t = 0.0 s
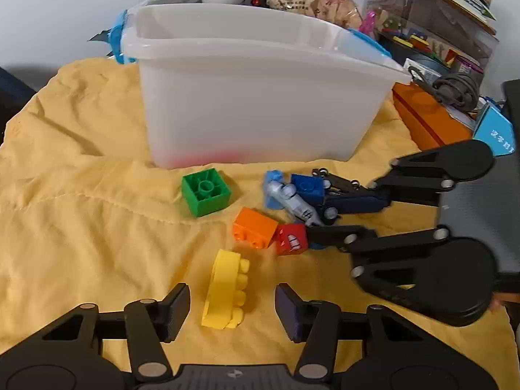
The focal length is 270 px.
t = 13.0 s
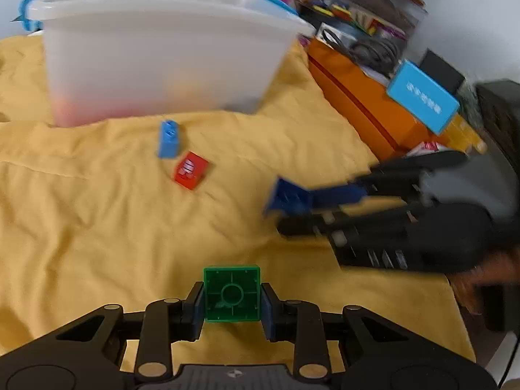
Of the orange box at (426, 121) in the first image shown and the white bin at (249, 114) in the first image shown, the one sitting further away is the orange box.
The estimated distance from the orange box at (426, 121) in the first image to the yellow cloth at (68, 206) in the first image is 54cm.
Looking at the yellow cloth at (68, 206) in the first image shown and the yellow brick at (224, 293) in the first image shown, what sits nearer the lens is the yellow brick.
